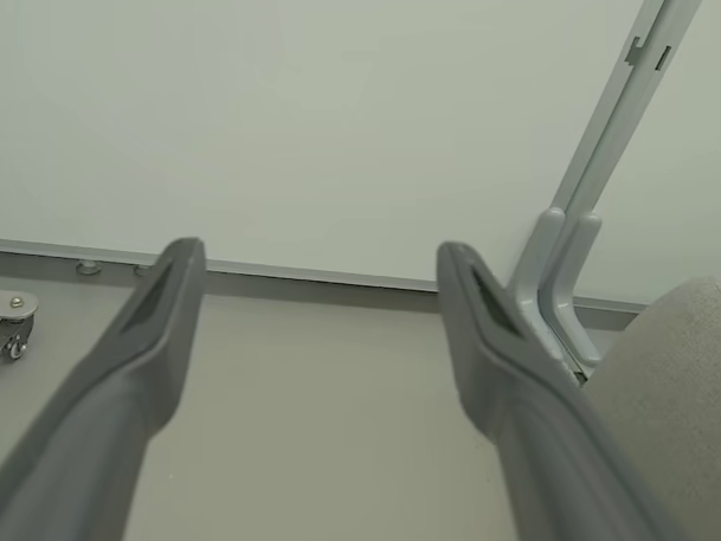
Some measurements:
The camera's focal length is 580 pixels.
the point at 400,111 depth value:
75.6 cm
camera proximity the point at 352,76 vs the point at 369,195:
the point at 352,76
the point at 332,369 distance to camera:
82.9 cm
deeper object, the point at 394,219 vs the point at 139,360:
the point at 394,219
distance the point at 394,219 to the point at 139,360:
77.9 cm
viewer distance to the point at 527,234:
92.2 cm
